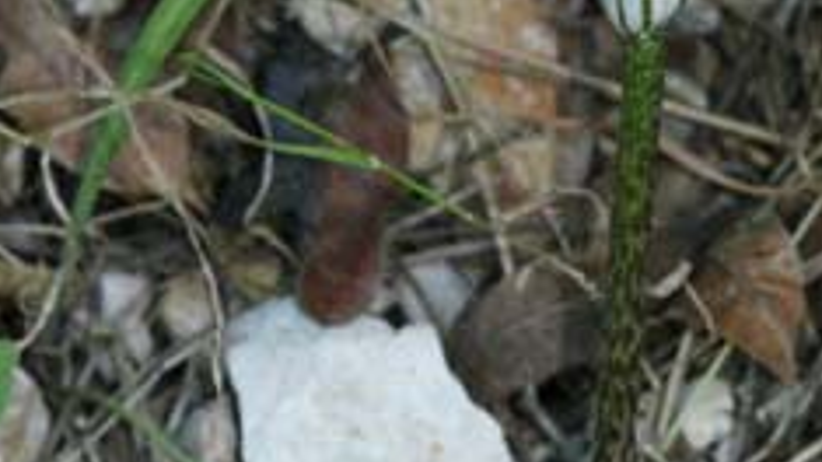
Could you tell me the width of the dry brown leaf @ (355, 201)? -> roughly 1.0 centimetres
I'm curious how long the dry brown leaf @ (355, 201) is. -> roughly 3.3 centimetres
